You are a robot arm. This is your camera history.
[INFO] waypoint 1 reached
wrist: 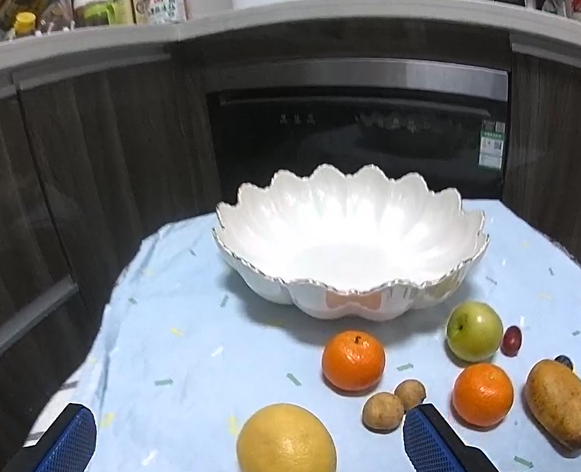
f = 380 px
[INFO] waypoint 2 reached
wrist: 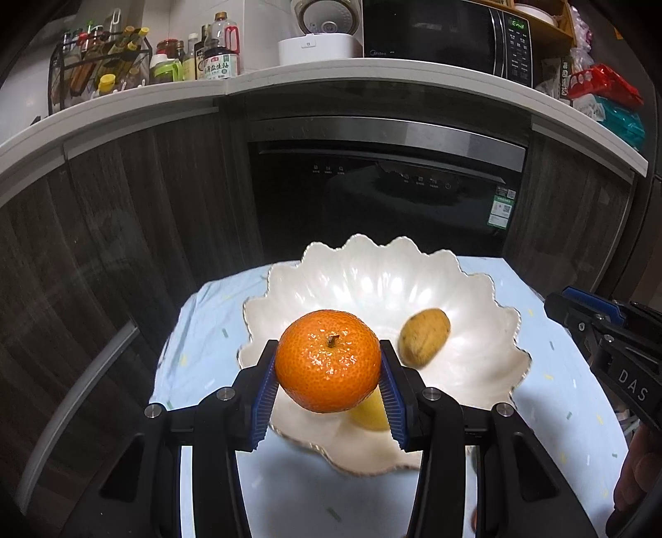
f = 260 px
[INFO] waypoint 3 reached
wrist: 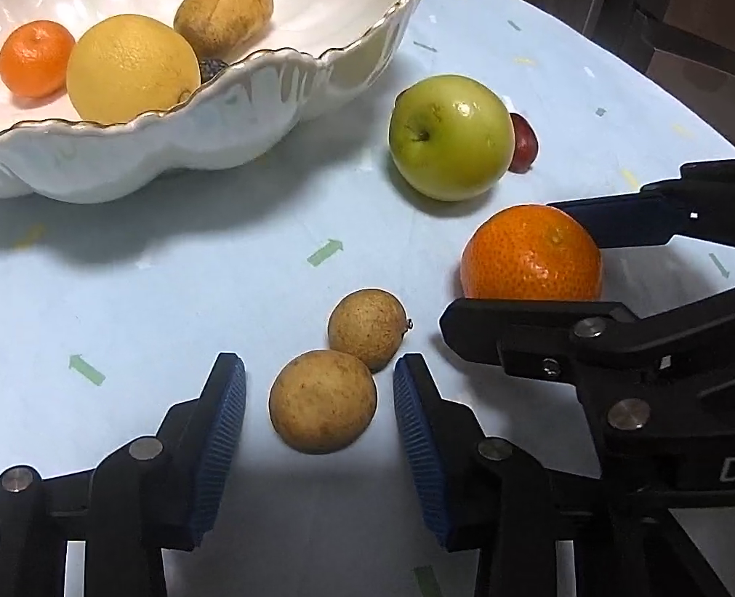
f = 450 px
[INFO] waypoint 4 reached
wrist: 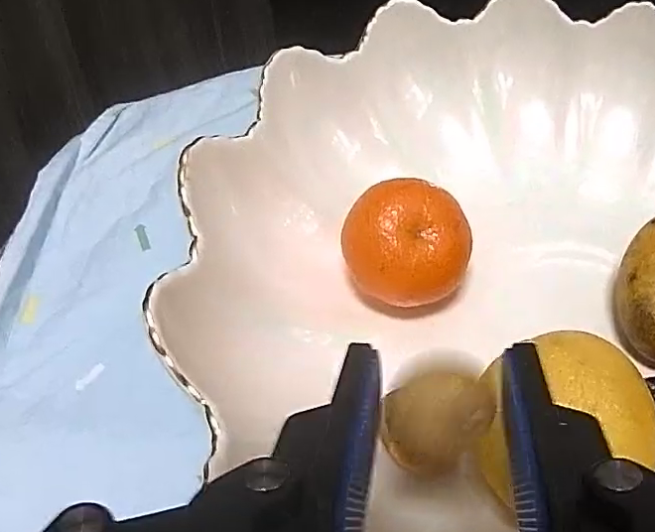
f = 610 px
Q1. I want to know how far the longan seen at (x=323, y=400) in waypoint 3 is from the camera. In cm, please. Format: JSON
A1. {"result_cm": 10.4}

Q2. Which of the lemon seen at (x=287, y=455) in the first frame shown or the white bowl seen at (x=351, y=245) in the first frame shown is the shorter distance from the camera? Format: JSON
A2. {"result": "lemon"}

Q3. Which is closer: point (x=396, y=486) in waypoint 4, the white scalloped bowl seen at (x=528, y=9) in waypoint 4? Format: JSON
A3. {"result": "point (x=396, y=486) in waypoint 4"}

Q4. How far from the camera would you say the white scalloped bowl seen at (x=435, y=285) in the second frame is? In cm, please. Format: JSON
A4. {"result_cm": 31.1}

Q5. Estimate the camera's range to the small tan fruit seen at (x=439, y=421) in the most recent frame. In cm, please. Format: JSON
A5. {"result_cm": 17.8}

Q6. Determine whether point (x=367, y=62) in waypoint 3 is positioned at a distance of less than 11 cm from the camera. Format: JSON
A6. {"result": false}

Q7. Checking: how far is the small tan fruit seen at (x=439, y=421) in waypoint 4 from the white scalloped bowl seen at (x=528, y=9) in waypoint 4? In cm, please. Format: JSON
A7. {"result_cm": 19.5}

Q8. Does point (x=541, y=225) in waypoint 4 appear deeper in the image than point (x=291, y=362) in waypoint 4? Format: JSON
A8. {"result": true}

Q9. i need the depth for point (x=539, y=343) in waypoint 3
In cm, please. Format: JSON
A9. {"result_cm": 9.6}

